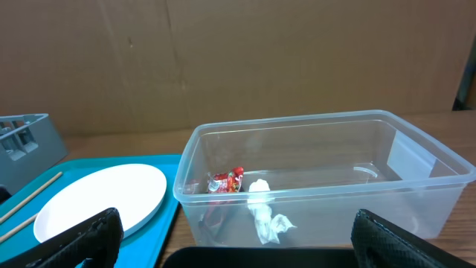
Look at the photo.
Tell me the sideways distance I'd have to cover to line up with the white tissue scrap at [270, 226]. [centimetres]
right by 3.9 centimetres
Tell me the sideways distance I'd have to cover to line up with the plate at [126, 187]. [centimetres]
left by 19.5 centimetres
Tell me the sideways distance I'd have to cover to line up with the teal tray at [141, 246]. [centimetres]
left by 12.4 centimetres
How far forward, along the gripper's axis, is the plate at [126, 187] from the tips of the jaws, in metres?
approximately 0.273 metres
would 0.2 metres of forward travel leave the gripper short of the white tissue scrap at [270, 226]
no
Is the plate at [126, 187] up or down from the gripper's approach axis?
down
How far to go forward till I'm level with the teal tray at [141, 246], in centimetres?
approximately 15.1 centimetres
